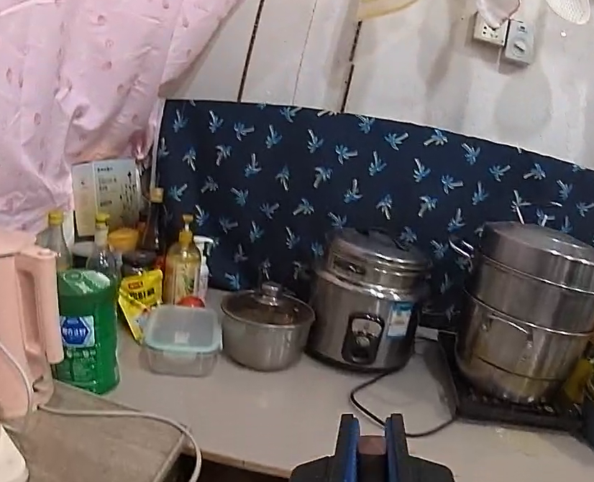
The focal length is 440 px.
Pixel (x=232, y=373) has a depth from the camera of 0.810 metres.
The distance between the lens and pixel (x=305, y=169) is 1.088 metres.
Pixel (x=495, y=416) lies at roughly 0.725 metres from the camera.
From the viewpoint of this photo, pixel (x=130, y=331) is 0.901 metres away.
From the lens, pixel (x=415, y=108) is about 1.115 metres away.
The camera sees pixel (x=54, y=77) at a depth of 0.690 metres.
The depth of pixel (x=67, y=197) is 0.885 metres.
